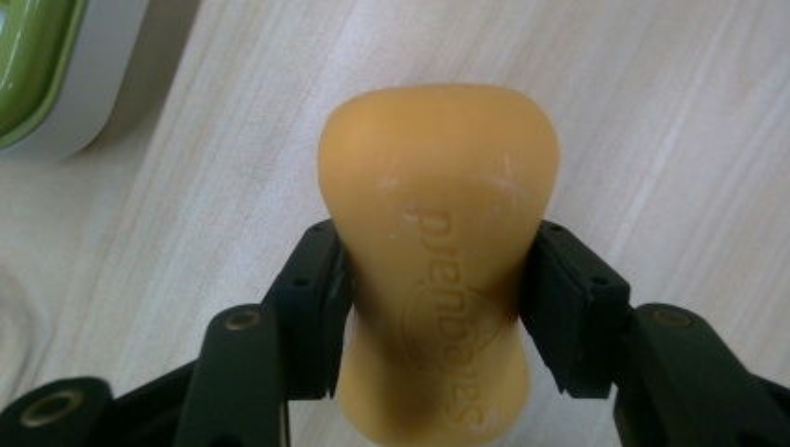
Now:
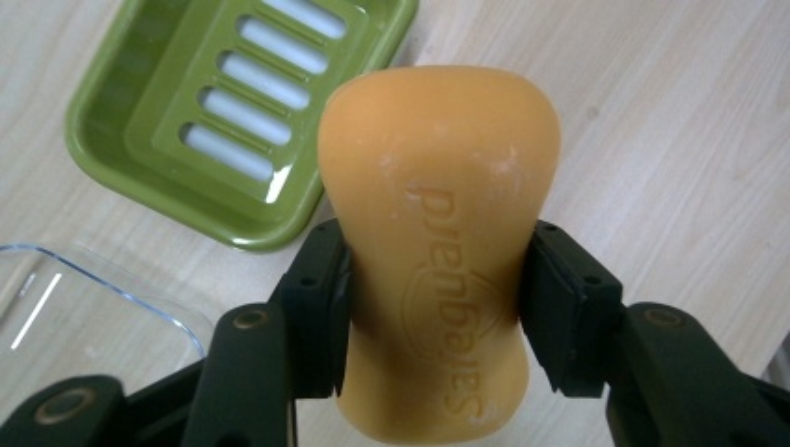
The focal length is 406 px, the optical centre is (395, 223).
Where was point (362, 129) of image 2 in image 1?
moved
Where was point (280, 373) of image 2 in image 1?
on the gripper
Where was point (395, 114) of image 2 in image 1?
moved
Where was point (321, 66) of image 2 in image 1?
out of view
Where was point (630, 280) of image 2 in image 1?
[642, 169]
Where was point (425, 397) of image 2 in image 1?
moved
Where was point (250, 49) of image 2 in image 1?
out of view
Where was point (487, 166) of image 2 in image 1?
moved
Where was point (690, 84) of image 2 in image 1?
out of view
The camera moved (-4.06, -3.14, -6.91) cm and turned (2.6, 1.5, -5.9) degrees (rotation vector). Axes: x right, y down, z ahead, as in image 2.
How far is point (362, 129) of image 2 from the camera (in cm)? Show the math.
In image 1: it moved, so can't triangulate
Estimated depth ≈ 7.3 cm
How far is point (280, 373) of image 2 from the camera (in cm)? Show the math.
In image 1: it moves with the camera, so can't triangulate
Estimated depth ≈ 5.6 cm
